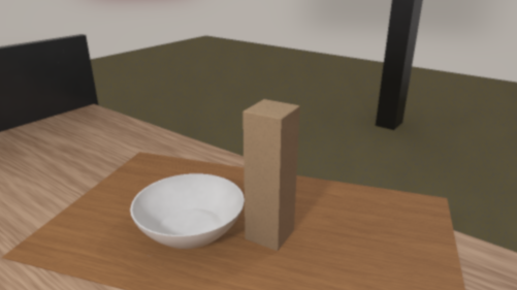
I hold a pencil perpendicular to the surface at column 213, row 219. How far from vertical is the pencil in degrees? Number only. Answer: 2
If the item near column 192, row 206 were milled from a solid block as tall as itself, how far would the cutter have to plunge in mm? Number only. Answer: 42
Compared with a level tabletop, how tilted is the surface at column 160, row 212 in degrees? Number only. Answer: 47
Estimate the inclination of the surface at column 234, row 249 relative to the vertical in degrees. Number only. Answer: 90
